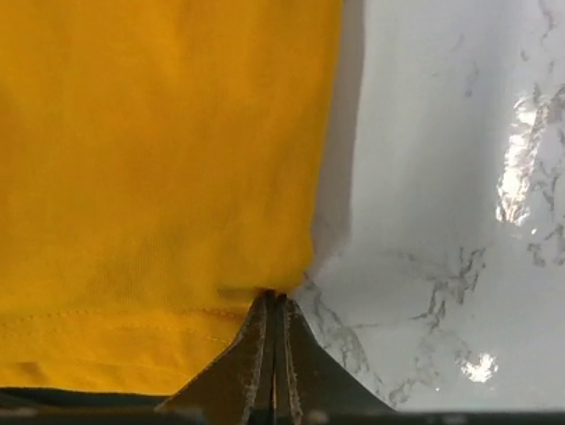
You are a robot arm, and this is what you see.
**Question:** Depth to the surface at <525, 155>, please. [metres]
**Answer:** Approximately 0.126 metres.

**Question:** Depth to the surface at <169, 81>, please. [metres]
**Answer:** Approximately 0.136 metres.

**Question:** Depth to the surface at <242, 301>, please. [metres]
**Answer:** Approximately 0.145 metres.

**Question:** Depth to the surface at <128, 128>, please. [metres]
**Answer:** Approximately 0.140 metres.

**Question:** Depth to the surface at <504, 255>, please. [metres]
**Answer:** Approximately 0.133 metres.

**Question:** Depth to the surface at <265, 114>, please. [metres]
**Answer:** Approximately 0.132 metres.

